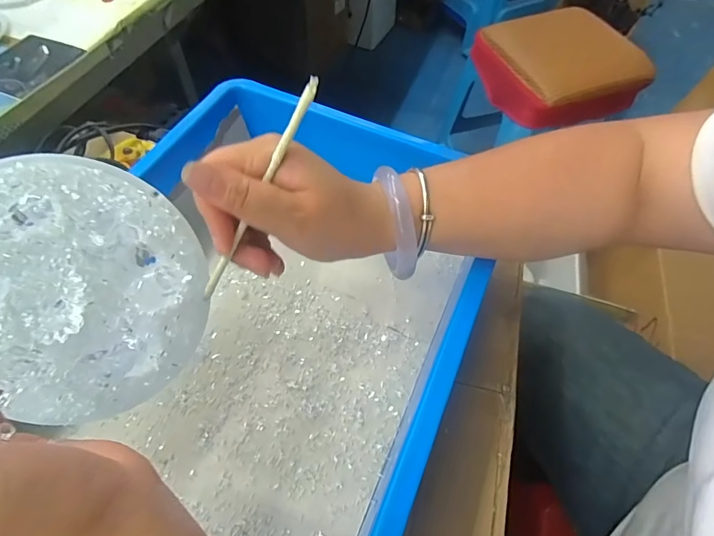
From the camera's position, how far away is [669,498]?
0.332m

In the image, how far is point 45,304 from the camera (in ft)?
0.630

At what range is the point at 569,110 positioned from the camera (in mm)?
885

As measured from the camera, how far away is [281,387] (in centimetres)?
32.3

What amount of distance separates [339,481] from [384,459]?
35 millimetres

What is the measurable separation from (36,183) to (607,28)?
115.5 centimetres

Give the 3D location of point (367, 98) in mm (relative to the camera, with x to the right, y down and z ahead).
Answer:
(42, -685, 1726)

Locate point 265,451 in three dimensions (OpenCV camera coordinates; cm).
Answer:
(-6.3, 12.7, 29.6)

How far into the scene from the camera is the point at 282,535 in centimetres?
26.9

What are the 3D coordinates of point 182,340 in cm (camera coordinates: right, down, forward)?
(-9.2, 3.8, 22.5)

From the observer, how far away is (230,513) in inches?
10.86

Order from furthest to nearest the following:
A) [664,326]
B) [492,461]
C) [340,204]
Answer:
1. [664,326]
2. [492,461]
3. [340,204]

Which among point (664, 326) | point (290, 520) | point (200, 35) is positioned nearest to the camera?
point (290, 520)

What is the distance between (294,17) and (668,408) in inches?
61.73

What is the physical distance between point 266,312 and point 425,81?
1.690 m

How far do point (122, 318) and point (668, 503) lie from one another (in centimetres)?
40.6

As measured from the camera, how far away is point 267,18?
146.9cm

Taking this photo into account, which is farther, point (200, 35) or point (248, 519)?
point (200, 35)

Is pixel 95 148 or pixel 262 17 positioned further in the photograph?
pixel 262 17

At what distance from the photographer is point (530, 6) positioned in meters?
1.584

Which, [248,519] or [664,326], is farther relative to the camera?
[664,326]

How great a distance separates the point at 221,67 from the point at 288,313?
144.4 cm

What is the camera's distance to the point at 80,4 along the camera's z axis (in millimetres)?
494
